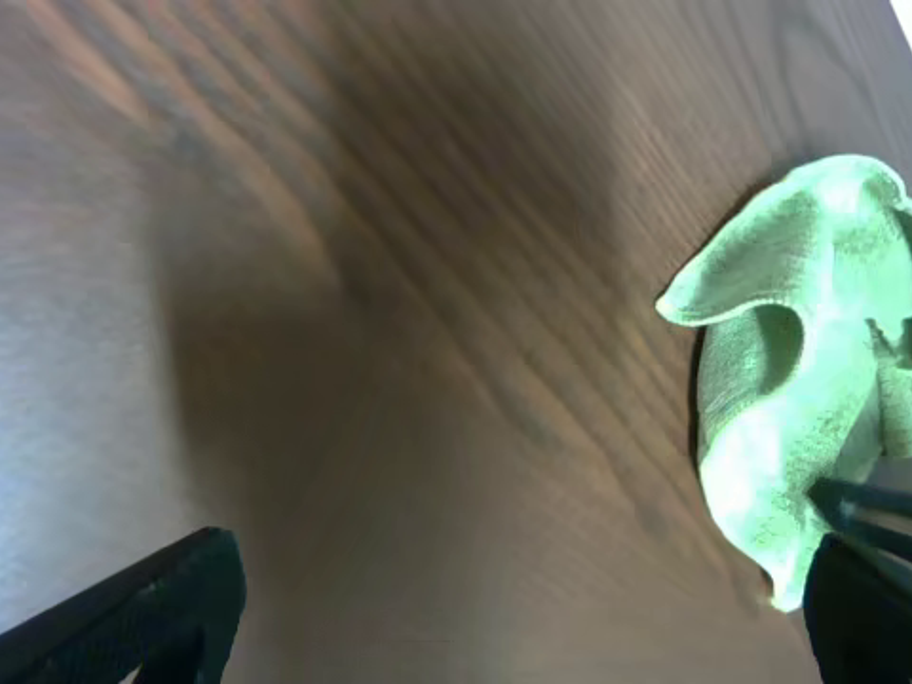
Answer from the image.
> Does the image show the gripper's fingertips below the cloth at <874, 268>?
yes
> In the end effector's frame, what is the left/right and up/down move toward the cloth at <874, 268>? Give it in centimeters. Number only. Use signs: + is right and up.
(18.8, -3.5)
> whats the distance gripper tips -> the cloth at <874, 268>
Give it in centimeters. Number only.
30.5
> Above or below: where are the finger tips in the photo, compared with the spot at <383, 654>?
above
